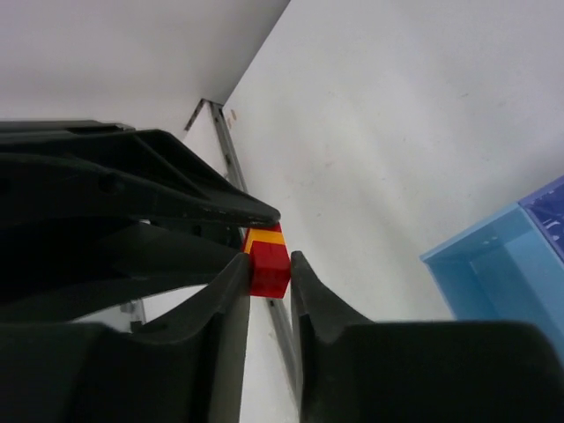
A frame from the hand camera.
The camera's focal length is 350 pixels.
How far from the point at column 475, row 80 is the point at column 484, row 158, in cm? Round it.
7
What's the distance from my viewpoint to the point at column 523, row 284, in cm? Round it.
26
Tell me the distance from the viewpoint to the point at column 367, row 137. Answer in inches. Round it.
16
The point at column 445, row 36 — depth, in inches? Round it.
13
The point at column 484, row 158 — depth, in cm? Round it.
30
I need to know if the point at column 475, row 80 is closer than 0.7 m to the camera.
yes
